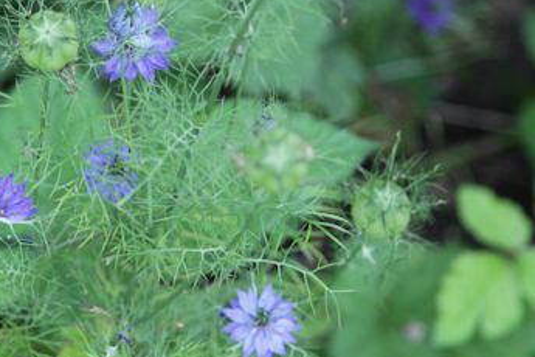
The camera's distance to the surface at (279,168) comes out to thirty-nine centimetres.
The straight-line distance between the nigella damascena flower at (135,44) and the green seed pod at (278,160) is nine centimetres.
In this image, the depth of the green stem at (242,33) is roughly forty-six centimetres.
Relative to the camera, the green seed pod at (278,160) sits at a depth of thirty-nine centimetres.
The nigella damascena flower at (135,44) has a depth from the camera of forty-four centimetres.
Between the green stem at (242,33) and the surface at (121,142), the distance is seven centimetres.
